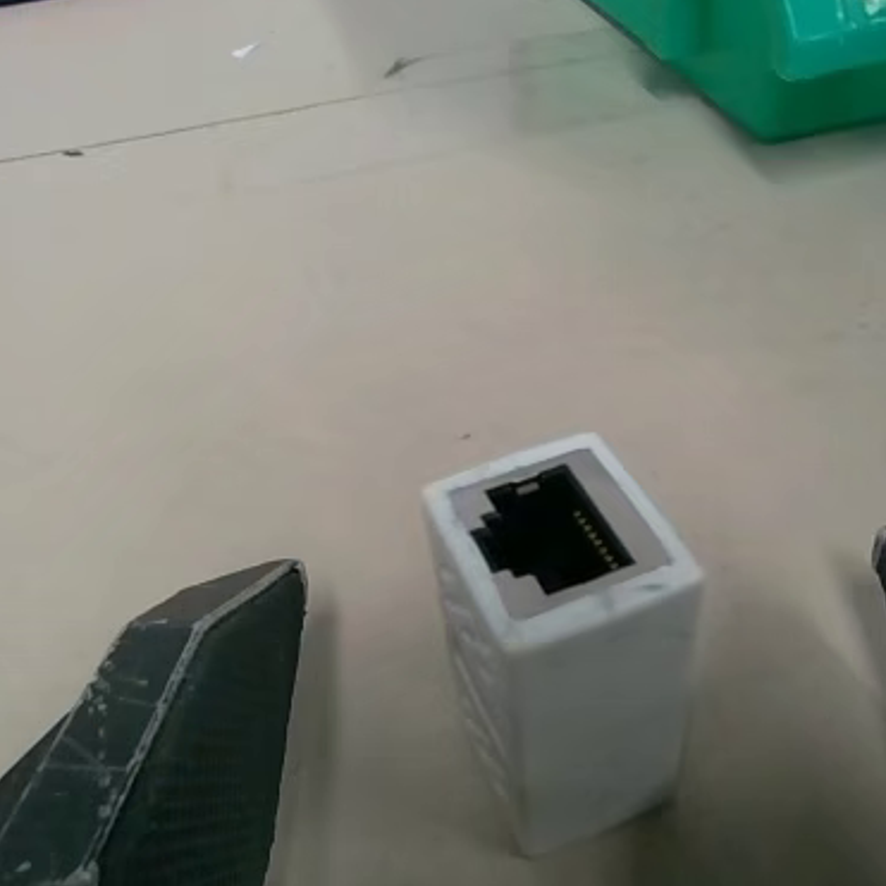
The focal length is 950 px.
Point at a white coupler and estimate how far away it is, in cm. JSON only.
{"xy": [560, 634], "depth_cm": 7.6}
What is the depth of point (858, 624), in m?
0.11
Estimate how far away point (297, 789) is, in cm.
9.9
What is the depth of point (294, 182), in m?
0.20
